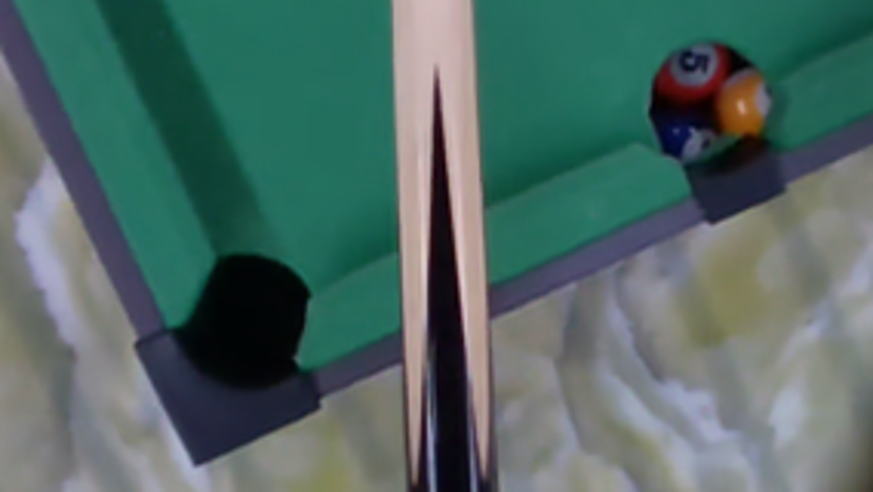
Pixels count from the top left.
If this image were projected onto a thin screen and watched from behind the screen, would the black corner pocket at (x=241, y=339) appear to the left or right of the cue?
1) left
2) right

2) right

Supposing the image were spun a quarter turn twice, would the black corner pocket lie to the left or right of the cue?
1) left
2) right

2) right

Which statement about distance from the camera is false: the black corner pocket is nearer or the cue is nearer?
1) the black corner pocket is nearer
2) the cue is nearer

1) the black corner pocket is nearer

